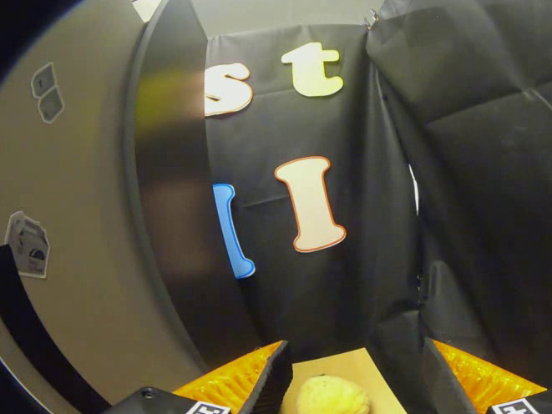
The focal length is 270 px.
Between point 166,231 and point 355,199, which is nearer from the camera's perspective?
point 166,231

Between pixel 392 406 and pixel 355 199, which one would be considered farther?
pixel 355 199

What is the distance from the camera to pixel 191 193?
44.5cm

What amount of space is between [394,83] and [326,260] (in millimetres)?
631

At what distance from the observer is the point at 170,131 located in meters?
0.376

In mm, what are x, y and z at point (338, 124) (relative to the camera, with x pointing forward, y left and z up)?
(787, -180, 294)

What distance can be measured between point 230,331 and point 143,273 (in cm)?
25.6

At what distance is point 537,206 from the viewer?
23.1cm

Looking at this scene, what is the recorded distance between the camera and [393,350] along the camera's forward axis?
0.737 meters

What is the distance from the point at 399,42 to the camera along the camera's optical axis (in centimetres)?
55.7

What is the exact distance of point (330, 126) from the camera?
787mm

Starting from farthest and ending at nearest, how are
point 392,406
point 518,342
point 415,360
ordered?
point 415,360 > point 392,406 > point 518,342

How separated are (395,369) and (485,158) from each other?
84.8 cm

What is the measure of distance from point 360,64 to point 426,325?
105.3 centimetres

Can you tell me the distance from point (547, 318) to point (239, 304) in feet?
1.964

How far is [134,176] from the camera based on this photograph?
0.262m

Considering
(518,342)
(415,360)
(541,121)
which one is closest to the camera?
(541,121)

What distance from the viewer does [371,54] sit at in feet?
2.539

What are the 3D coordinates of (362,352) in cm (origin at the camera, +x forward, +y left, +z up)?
(69.7, -24.6, -52.2)

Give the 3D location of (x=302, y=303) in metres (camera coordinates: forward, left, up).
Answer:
(0.781, -0.071, -0.337)

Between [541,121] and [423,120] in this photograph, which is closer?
[541,121]

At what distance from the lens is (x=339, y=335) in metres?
0.782

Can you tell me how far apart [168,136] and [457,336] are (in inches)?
35.95
